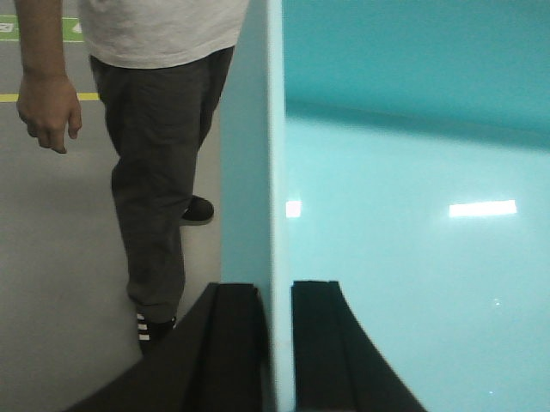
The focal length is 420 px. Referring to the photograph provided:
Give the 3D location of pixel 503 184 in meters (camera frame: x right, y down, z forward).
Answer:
(0.148, -0.002, 0.264)

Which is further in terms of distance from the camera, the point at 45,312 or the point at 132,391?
the point at 45,312

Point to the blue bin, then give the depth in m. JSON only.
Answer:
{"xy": [404, 223], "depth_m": 0.241}

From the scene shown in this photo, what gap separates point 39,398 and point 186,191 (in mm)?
677

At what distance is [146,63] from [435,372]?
627 mm

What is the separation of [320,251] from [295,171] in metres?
0.049

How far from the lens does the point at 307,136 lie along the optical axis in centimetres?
25.0

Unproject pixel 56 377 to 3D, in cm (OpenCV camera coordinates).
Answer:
(-53.5, 48.9, 109.9)

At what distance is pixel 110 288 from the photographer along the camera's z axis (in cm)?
128.9

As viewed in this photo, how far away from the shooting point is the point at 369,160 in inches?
9.76

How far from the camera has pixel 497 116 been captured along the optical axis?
0.269 meters

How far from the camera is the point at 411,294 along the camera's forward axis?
0.778ft

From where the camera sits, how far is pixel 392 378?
2.96 inches

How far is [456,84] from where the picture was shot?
0.825ft

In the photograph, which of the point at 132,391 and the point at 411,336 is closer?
the point at 132,391

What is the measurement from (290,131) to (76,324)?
1.165 metres

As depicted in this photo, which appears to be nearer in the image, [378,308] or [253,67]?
[253,67]

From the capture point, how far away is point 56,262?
131.8 centimetres
